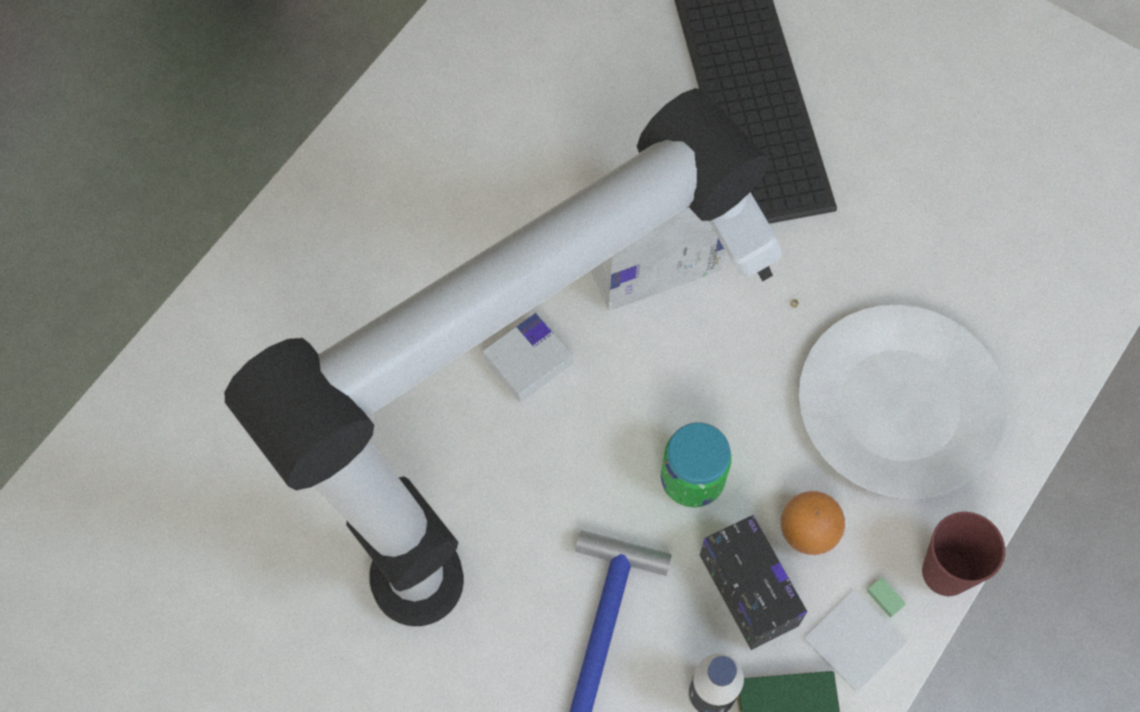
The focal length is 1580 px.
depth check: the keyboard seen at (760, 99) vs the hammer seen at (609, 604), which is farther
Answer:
the keyboard
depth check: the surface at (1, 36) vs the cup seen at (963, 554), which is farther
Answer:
the surface at (1, 36)
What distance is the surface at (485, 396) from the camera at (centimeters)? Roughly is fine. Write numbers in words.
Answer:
one hundred ninety-four centimetres
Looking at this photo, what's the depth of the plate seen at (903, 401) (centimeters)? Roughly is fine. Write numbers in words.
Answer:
one hundred ninety-three centimetres
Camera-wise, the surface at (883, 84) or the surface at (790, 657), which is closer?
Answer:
the surface at (790, 657)
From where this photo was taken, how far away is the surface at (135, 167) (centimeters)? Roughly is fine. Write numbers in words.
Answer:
two hundred ninety centimetres
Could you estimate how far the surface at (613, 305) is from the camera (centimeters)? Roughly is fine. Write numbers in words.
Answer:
one hundred ninety-seven centimetres
